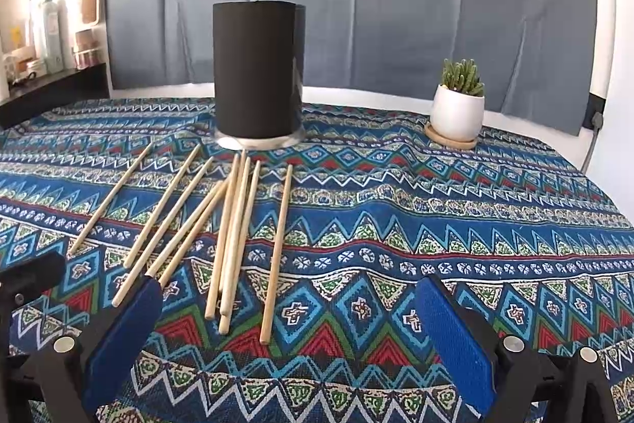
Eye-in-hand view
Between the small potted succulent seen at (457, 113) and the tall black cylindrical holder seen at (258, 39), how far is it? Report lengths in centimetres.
That's roughly 27.4 centimetres.

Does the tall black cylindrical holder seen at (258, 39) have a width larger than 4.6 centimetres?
Yes.

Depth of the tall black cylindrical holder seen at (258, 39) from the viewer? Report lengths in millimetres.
The tall black cylindrical holder seen at (258, 39) sits about 297 millimetres away.

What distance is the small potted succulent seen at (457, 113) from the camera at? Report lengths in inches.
14.5 inches, roughly.

